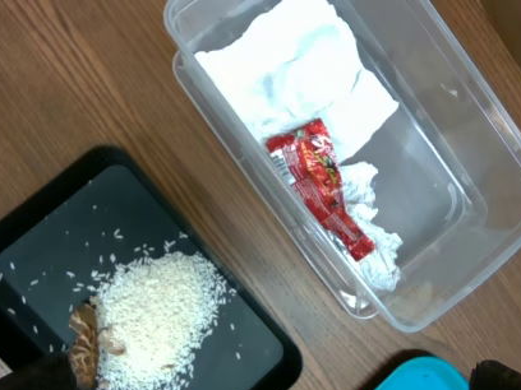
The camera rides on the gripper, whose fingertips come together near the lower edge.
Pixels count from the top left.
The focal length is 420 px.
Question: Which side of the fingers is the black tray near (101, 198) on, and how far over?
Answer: 16.0 cm to the left.

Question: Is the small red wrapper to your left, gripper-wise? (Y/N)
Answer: N.

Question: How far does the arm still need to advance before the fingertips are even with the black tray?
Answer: 28.4 cm.

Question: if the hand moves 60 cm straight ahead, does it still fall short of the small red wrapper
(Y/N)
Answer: N.

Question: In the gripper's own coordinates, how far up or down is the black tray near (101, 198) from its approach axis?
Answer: 6.8 cm down.

